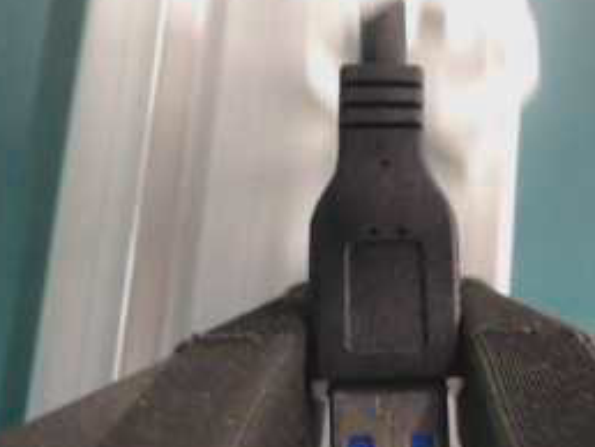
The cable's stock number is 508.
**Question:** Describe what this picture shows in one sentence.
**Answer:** A black USB-style plug with a metal end is held between two dark gripper fingers, with a blurry pale object on a teal surface behind it.

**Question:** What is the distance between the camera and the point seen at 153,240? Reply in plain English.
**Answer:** It's about 20.3 cm away.

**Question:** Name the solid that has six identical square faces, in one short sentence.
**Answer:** A solid with six identical square faces is a cube.

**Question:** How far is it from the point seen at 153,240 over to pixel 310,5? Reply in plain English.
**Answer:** Approximately 4.1 cm.

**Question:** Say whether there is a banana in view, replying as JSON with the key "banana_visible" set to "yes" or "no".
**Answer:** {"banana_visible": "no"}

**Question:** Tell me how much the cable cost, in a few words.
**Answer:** Can't tell from the photo.

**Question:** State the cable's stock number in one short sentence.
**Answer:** The cable's stock number is 508.

